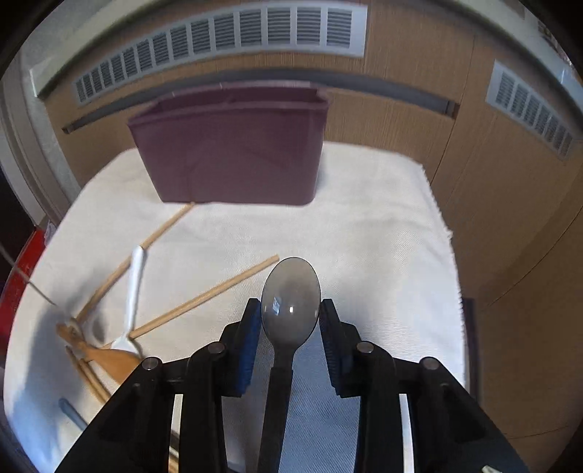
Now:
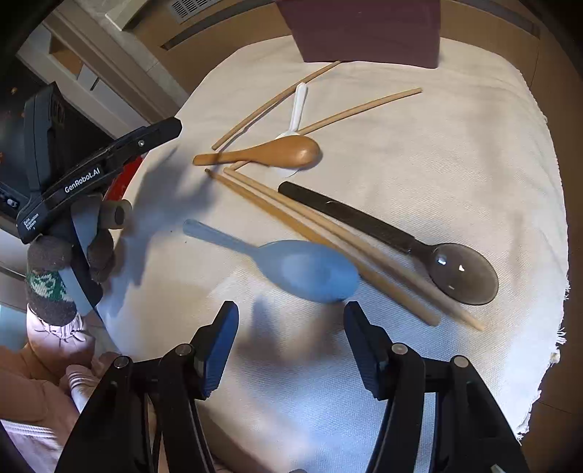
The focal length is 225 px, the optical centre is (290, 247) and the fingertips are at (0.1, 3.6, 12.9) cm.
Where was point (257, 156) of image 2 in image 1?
[100, 362]
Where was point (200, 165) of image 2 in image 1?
[62, 338]
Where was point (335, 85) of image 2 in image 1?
[178, 255]
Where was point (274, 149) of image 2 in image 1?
[110, 364]
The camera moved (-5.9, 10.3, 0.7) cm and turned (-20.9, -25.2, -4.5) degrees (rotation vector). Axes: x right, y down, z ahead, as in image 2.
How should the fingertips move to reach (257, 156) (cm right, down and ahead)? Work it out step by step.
In image 1: (100, 362)
Lens distortion: too large to triangulate
Depth by eye ≈ 18.1 cm
Right of the camera ≈ -2.8 cm
Down from the camera ≈ -7.8 cm
From the fingertips = (right, down, depth) - fingertips = (-2.8, -7.8, 18.1) - (0.1, 3.6, 12.9) = (-2.9, -11.4, 5.2) cm
Between the fingers? no
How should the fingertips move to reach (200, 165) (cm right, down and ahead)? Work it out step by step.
In image 1: (62, 338)
Lens distortion: too large to triangulate
Depth by eye ≈ 22.0 cm
Right of the camera ≈ -9.9 cm
Down from the camera ≈ -8.9 cm
From the fingertips = (right, down, depth) - fingertips = (-9.9, -8.9, 22.0) - (0.1, 3.6, 12.9) = (-10.0, -12.5, 9.1) cm
Between the fingers? no
